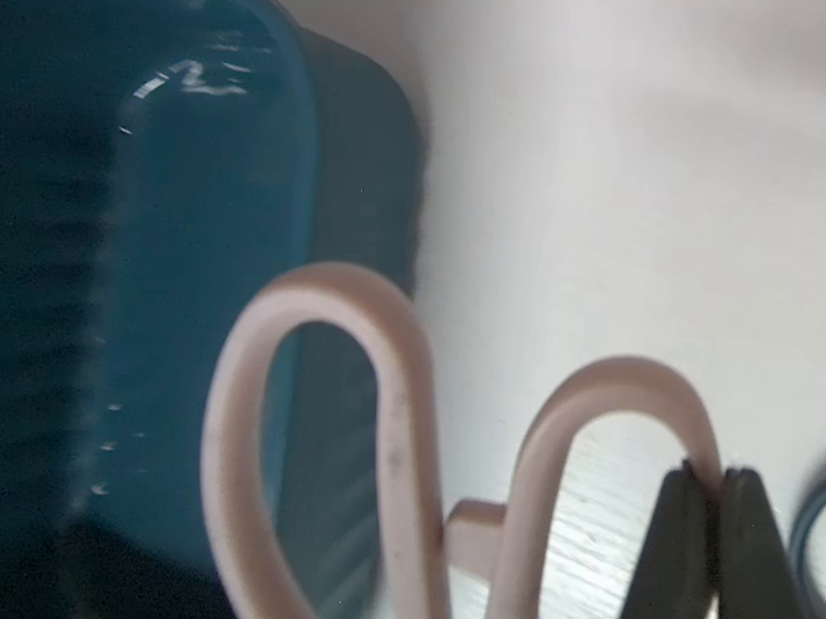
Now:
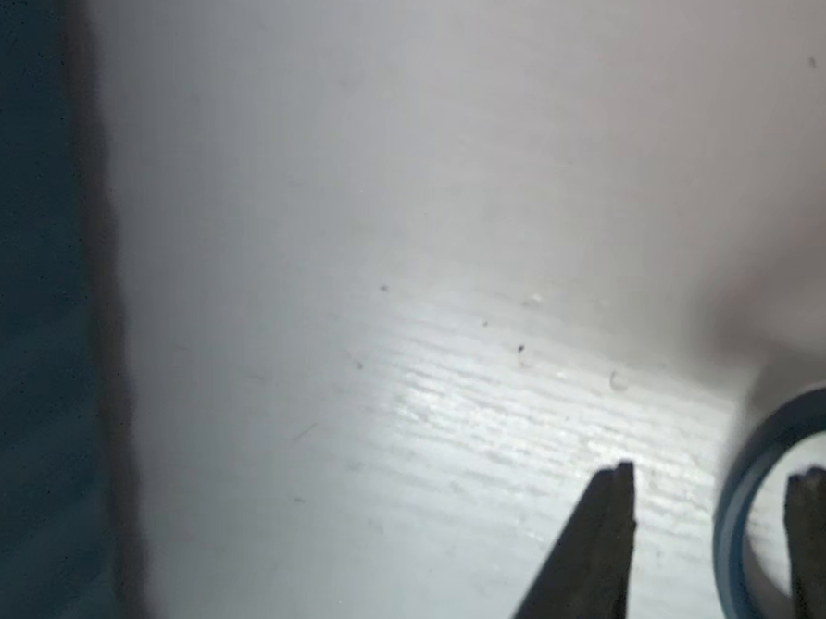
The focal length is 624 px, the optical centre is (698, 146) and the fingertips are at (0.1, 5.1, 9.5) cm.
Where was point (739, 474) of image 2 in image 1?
[797, 522]
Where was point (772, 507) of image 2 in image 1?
[820, 545]
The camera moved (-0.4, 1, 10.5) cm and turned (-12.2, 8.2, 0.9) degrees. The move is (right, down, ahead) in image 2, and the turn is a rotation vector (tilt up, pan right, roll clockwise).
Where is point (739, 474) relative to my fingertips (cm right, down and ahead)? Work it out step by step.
Same point in image 1: (797, 522)
Lens distortion: small, but non-square pixels can throw off triangulation
Depth ~ 11.5 cm
Right of the camera ~ 0.7 cm
Down from the camera ~ 5.7 cm
From the fingertips = (right, down, depth) - fingertips = (0.7, 5.7, 11.5) - (0.1, 5.1, 9.5) = (0.6, 0.6, 2.0) cm
Between the fingers? no
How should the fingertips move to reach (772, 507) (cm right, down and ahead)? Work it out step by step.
Same point in image 1: (820, 545)
Lens distortion: small, but non-square pixels can throw off triangulation
Depth ~ 11.9 cm
Right of the camera ~ 1.4 cm
Down from the camera ~ 6.4 cm
From the fingertips = (right, down, depth) - fingertips = (1.4, 6.4, 11.9) - (0.1, 5.1, 9.5) = (1.3, 1.3, 2.4) cm
Between the fingers? no
